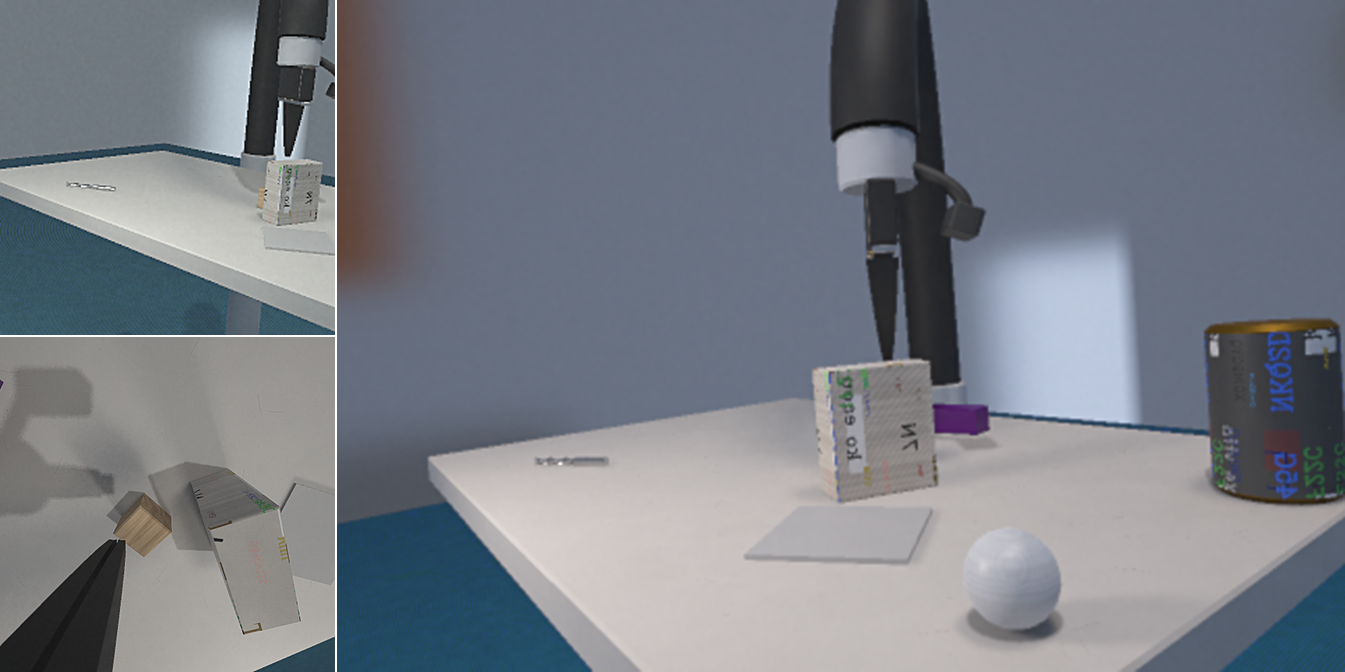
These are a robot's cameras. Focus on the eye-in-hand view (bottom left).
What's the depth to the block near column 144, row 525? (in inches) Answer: 6.8
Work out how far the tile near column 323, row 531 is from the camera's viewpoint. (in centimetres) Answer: 21.2
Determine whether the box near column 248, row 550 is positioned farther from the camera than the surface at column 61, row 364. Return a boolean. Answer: False
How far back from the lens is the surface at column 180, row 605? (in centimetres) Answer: 25.2
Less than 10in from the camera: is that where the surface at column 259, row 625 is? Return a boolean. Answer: True
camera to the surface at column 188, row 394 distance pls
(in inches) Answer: 6.7
